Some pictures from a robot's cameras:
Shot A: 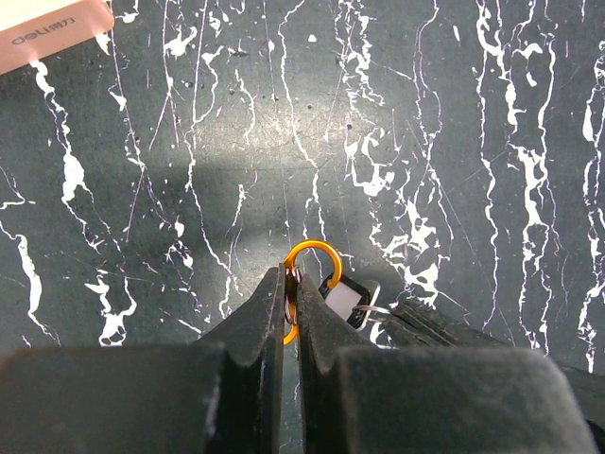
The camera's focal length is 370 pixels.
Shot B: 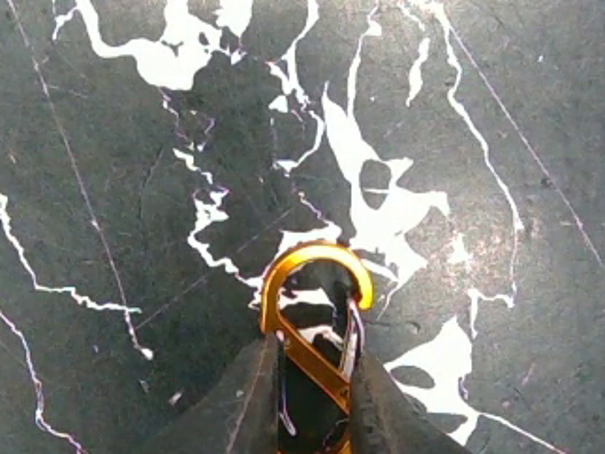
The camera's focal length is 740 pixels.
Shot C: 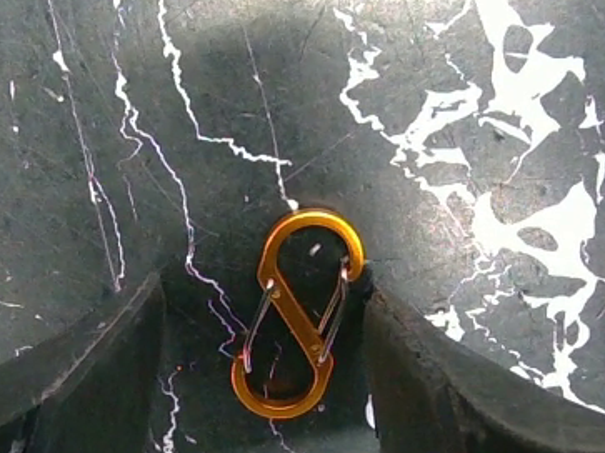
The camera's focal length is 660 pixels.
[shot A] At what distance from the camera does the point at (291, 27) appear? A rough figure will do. ~23 centimeters
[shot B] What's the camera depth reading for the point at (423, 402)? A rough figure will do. ~16 centimeters
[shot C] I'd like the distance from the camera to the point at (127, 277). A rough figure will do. ~15 centimeters
